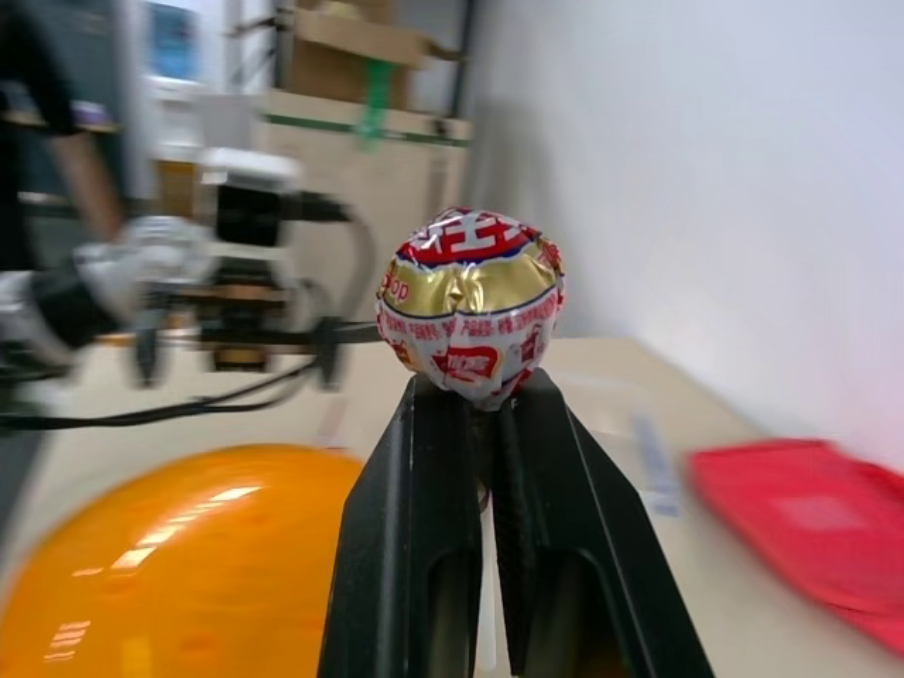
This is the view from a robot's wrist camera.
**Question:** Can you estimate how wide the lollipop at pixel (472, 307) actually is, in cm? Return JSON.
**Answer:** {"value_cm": 2.4}

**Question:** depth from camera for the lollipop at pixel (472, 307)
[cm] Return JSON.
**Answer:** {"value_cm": 6.8}

